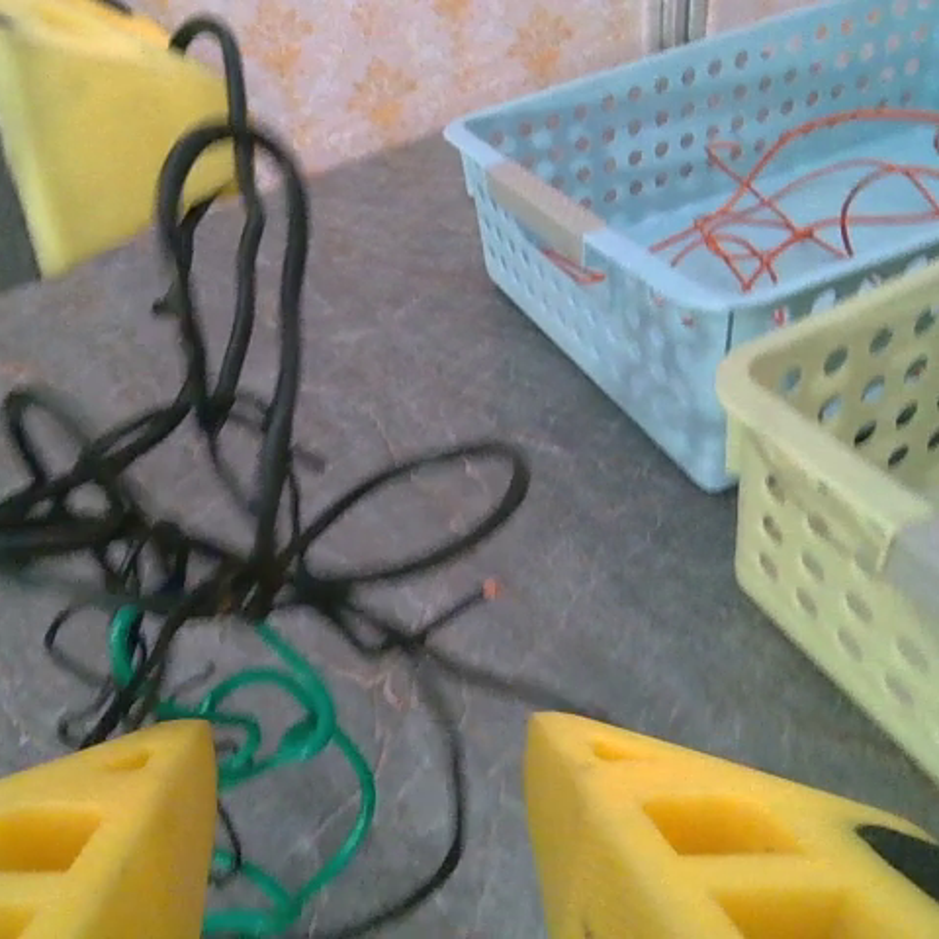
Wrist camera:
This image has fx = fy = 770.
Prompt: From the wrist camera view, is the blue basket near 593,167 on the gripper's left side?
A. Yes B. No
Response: B.

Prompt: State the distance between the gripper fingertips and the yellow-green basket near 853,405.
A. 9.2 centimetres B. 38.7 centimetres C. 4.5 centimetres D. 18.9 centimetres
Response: D.

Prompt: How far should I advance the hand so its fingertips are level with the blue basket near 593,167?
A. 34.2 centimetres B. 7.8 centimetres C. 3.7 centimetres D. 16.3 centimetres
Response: A.

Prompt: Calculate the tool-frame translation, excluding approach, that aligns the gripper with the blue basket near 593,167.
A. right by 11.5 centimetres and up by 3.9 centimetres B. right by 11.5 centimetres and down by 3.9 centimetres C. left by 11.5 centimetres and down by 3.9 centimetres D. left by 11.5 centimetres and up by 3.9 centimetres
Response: A.

